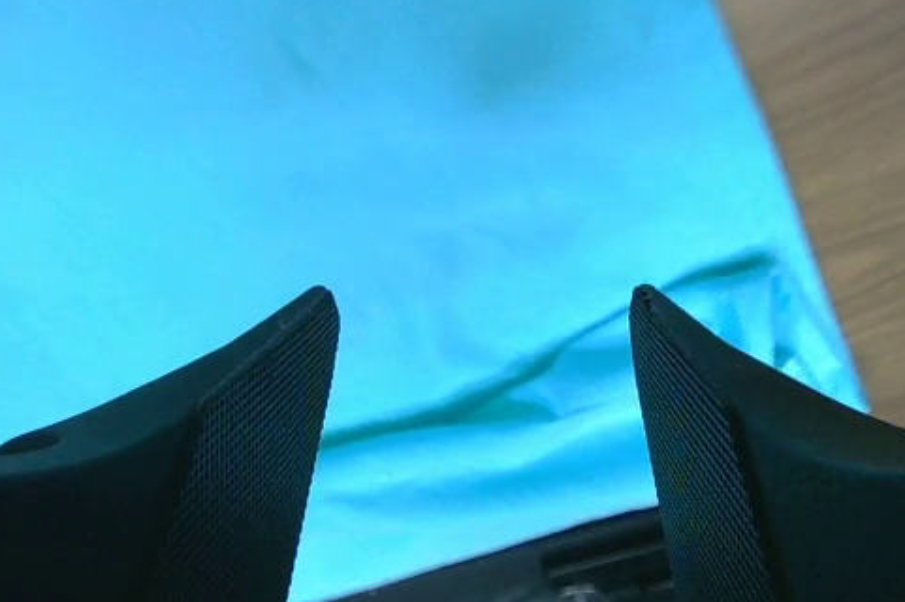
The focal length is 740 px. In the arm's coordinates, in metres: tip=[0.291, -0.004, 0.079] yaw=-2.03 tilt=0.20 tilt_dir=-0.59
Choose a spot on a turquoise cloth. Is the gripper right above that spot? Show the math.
Turquoise cloth: at (268, 23)
Where the gripper would land: (479, 127)
Offset right in the image: about -0.050 m
Offset up in the image: about 0.033 m
Image right, in the arm's axes = (cos(yaw), sin(yaw)) = (cos(-2.03), sin(-2.03)) = (-0.443, -0.896)
Image up, in the arm's axes = (-sin(yaw), cos(yaw)) = (0.896, -0.443)
Move = offset right * image right + offset up * image up = -0.050 * (-0.443, -0.896) + 0.033 * (0.896, -0.443) = (0.052, 0.030) m
Goal = tip + move = (0.291, -0.004) + (0.052, 0.030) = (0.343, 0.026) m
Length of the move = sqrt(0.052^2 + 0.030^2) = 0.060 m
Lined up (within 0.02 m)? 0.060 >= 0.02, so no
